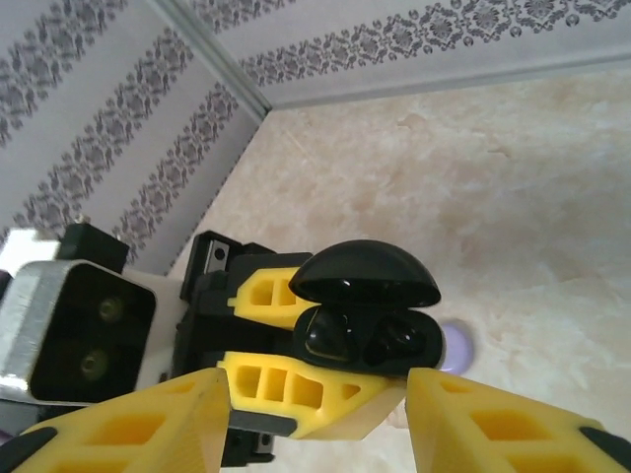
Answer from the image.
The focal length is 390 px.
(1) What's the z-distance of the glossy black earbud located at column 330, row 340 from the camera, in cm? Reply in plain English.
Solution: The estimated depth of the glossy black earbud located at column 330, row 340 from the camera is 11.9 centimeters.
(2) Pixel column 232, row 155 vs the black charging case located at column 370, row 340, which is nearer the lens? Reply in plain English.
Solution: Of pixel column 232, row 155 and the black charging case located at column 370, row 340, the lower depth value goes to the black charging case located at column 370, row 340.
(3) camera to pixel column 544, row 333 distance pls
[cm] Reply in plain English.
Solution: The distance from the camera to pixel column 544, row 333 is 32.8 centimeters.
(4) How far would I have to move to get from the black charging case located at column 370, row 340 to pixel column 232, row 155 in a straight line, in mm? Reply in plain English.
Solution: The 3D distance between the black charging case located at column 370, row 340 and pixel column 232, row 155 comes to 795 millimeters.
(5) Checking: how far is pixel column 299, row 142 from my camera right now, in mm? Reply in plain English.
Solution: Pixel column 299, row 142 lies at roughly 700 millimeters from the camera.
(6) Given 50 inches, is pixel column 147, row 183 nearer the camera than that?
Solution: yes
